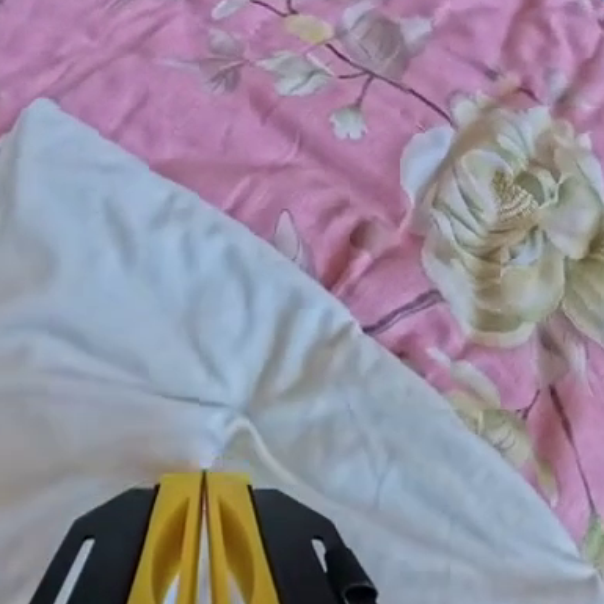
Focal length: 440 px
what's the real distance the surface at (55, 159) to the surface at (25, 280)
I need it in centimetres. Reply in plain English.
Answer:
The surface at (55, 159) and the surface at (25, 280) are 7.5 cm apart.
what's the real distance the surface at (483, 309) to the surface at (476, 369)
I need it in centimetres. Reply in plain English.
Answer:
The surface at (483, 309) and the surface at (476, 369) are 3.2 cm apart.
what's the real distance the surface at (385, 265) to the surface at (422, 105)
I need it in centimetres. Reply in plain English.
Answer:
The surface at (385, 265) and the surface at (422, 105) are 12.5 cm apart.
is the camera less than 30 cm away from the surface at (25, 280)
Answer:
yes
